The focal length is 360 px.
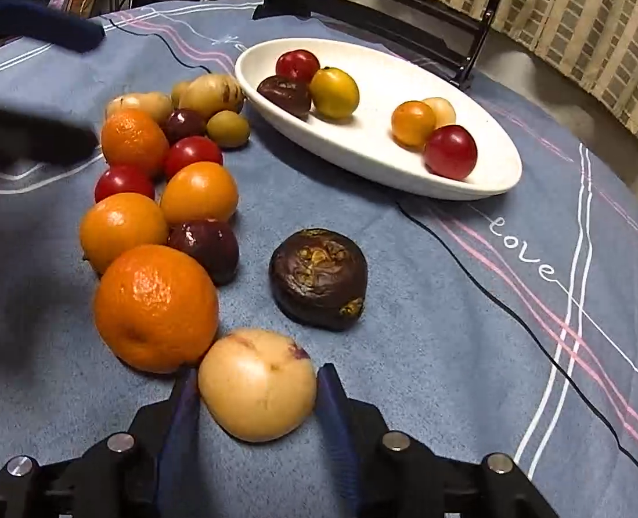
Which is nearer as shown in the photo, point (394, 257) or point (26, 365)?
point (26, 365)

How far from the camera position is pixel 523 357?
0.17 meters

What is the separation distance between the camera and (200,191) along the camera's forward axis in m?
0.15

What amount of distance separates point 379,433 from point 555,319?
0.593ft

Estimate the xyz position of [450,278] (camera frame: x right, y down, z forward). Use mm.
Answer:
(75, 10, 193)

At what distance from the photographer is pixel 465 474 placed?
2.72 inches

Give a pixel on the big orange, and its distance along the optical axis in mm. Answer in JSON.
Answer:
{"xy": [155, 306], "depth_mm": 100}

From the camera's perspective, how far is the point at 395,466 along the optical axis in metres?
0.07

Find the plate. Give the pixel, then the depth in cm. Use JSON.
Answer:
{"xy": [369, 73], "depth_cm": 35.2}

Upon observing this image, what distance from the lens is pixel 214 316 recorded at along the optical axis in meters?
0.12

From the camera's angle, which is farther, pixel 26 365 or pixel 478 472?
pixel 26 365

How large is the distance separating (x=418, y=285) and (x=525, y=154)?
292mm

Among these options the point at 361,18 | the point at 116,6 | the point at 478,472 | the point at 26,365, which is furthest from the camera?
the point at 116,6

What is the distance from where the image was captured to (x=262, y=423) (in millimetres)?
102

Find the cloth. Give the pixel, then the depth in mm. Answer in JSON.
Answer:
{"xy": [439, 369], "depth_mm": 153}

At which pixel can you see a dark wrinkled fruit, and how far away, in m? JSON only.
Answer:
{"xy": [317, 276], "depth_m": 0.146}

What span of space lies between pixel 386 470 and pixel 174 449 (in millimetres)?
53

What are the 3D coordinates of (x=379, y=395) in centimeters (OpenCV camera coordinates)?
(2.7, 5.5, 13.9)

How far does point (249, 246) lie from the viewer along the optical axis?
17.5 centimetres

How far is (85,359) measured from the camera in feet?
0.37

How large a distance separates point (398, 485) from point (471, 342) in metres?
0.12
